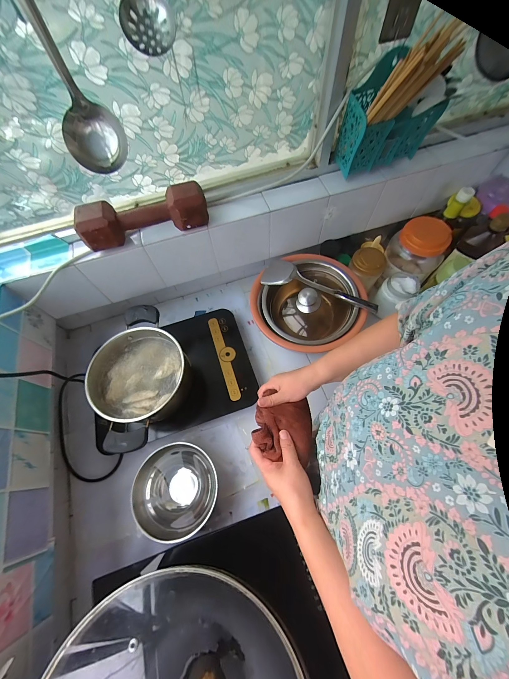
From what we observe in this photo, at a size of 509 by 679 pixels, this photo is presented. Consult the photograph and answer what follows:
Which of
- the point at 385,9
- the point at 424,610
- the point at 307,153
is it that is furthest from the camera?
the point at 307,153

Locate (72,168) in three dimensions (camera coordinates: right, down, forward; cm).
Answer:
(-34.3, -32.3, 47.2)

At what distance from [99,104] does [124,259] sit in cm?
25.9

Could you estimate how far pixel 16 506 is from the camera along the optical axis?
40.4 cm

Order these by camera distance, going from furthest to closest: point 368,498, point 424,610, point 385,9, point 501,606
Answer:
point 385,9
point 368,498
point 424,610
point 501,606

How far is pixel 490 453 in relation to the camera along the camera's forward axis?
0.180m

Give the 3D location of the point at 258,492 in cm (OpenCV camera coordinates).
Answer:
(0.9, 35.0, 57.3)

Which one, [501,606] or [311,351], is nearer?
[501,606]

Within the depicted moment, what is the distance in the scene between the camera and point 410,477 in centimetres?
22.1

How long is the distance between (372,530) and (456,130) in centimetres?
92.5

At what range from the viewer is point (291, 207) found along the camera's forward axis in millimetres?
585

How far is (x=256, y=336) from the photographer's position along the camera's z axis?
75.7 centimetres

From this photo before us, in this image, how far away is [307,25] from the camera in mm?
415

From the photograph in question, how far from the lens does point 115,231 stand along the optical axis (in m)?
0.495

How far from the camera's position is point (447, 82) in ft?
1.505

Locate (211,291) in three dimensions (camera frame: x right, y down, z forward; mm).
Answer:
(-141, -159, 825)

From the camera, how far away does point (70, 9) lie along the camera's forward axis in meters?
0.328

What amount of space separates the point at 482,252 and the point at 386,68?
1.455 feet

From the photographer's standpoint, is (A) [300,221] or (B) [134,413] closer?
(B) [134,413]

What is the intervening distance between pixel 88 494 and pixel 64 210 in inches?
25.34

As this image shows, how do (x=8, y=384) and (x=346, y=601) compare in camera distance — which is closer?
(x=346, y=601)

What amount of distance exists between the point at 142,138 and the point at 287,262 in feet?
1.333

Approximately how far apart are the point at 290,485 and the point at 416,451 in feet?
0.608
